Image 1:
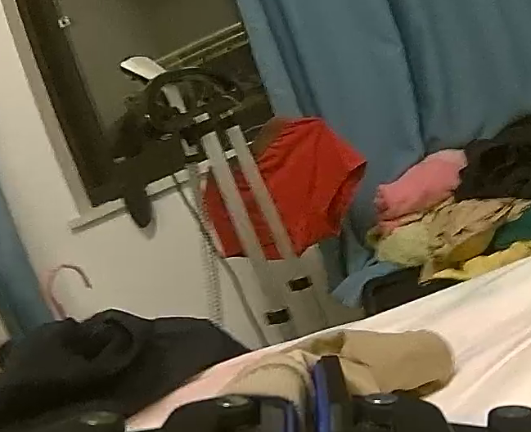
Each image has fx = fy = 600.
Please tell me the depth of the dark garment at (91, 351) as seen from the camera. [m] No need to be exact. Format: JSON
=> {"estimate_m": 0.6}
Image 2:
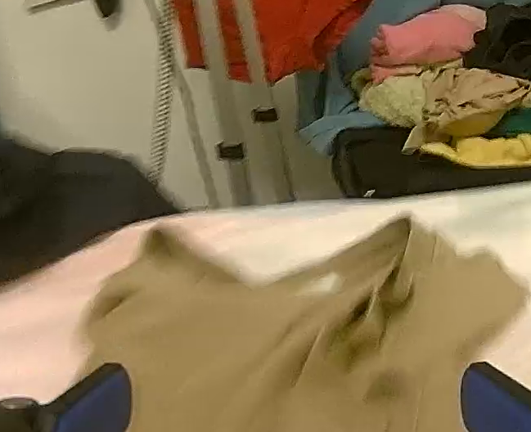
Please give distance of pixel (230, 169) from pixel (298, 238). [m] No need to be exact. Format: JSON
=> {"estimate_m": 0.6}
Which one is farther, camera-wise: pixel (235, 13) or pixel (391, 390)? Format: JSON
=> {"estimate": "pixel (235, 13)"}
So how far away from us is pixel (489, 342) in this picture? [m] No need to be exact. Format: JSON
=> {"estimate_m": 0.3}
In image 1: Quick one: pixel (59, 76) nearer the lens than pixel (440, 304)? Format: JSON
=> {"estimate": false}
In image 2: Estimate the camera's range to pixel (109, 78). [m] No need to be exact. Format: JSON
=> {"estimate_m": 1.6}
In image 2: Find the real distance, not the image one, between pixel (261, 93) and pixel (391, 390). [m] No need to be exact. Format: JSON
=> {"estimate_m": 1.0}
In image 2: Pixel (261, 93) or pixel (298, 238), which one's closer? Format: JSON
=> {"estimate": "pixel (298, 238)"}
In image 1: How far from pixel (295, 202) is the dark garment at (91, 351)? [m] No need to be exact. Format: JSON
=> {"estimate_m": 0.8}
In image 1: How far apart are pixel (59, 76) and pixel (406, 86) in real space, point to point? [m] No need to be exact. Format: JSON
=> {"estimate_m": 1.1}
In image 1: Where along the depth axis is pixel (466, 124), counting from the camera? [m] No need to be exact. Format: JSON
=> {"estimate_m": 1.5}
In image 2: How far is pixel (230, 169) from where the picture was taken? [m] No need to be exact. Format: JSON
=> {"estimate_m": 1.1}
